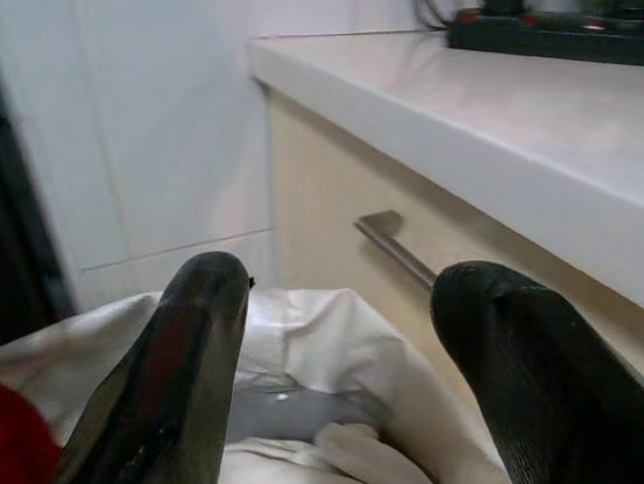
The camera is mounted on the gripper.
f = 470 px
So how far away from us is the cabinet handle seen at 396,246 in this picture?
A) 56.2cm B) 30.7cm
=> B
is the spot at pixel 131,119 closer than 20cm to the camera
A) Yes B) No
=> B
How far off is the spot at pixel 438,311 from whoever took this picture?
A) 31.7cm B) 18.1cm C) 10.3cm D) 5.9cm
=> C
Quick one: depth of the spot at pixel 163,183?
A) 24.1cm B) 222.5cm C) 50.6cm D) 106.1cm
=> C
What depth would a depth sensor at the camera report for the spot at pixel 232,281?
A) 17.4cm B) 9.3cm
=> B
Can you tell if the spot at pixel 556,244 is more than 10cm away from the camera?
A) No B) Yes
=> B
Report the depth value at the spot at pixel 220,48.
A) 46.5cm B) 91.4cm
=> A
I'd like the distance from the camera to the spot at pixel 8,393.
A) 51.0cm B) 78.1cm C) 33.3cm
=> C
